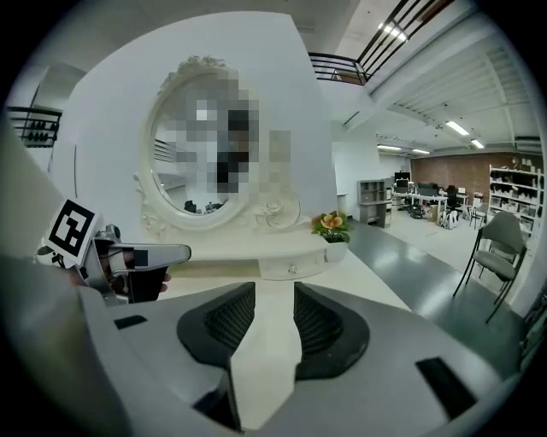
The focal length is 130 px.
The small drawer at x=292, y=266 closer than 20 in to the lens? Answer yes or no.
yes

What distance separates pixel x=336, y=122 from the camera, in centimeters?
261.3 cm

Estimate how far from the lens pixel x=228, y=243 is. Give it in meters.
0.388 m

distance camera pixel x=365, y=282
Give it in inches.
10.0 in

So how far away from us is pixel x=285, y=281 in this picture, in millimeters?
315 mm

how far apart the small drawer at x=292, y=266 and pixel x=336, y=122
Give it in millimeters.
3741 mm

